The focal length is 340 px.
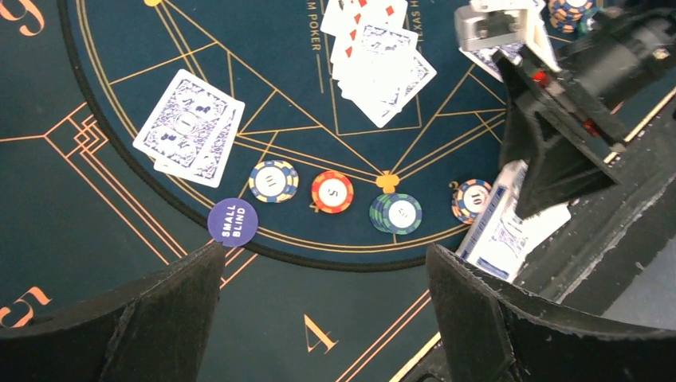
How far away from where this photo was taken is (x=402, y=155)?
0.36m

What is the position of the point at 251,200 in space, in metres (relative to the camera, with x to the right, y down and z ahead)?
(-0.090, 0.007, 0.336)

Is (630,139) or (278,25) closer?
(278,25)

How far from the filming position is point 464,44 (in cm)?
23.8

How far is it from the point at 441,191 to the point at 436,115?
0.08 m

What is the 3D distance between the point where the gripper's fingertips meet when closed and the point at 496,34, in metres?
0.19

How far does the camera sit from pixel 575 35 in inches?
15.08

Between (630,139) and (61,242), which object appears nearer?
(61,242)

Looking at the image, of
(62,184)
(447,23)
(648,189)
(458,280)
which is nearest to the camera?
(458,280)

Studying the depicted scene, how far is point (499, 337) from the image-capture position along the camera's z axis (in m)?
0.08

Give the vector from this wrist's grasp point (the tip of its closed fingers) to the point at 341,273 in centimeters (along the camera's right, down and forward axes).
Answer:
(0.6, 5.6, 19.9)

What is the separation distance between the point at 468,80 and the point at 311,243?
240 mm

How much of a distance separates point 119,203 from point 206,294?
0.26m

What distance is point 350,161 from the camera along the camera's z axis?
0.35m

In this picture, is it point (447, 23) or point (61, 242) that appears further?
point (447, 23)

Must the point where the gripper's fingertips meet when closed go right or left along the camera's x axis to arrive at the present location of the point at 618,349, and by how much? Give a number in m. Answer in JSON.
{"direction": "right", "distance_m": 0.046}

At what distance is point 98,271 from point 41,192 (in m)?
0.09

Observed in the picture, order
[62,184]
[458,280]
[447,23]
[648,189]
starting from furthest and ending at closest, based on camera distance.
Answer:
[648,189]
[447,23]
[62,184]
[458,280]

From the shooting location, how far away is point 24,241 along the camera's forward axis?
12.39 inches

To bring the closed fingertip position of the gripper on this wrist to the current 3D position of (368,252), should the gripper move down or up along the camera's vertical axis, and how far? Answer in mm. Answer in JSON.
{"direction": "down", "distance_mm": 35}

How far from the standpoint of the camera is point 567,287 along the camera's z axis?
373 mm

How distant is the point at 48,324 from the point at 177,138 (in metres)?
0.29

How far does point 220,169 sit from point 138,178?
79mm

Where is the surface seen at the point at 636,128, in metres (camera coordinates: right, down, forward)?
(0.341, -0.076, 0.394)

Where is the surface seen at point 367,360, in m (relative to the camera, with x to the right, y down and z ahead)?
(0.024, 0.170, 0.349)

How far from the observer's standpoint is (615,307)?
378 mm

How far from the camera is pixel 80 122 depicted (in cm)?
32.3
